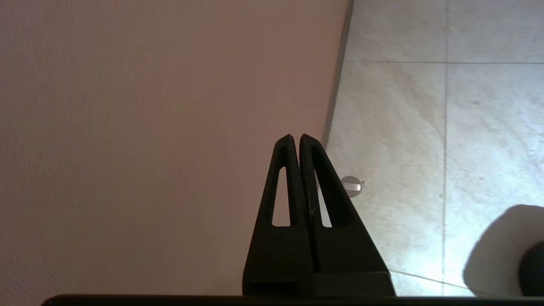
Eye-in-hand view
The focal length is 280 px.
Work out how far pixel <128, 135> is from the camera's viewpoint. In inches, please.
10.5
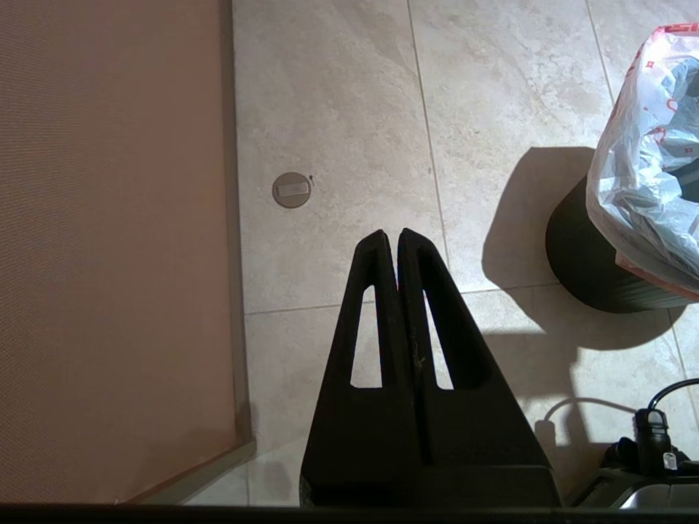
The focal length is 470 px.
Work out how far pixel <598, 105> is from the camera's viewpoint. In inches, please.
30.3
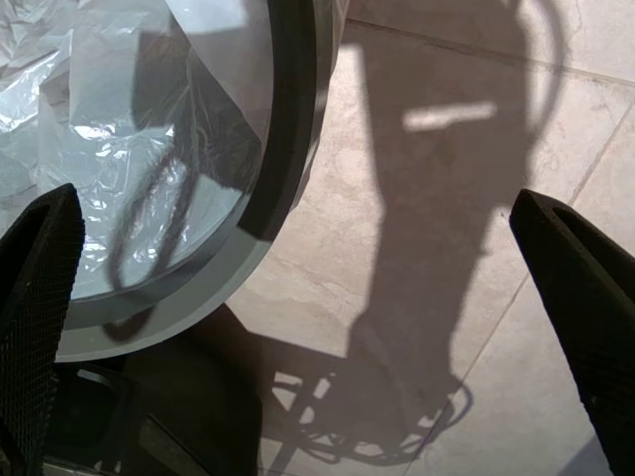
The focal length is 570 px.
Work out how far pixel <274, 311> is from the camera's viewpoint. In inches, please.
23.6
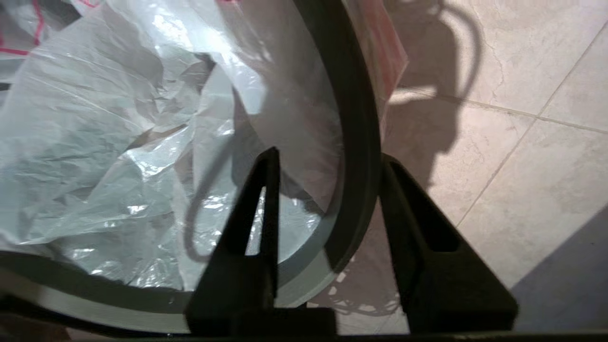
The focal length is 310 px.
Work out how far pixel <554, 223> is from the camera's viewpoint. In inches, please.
18.9
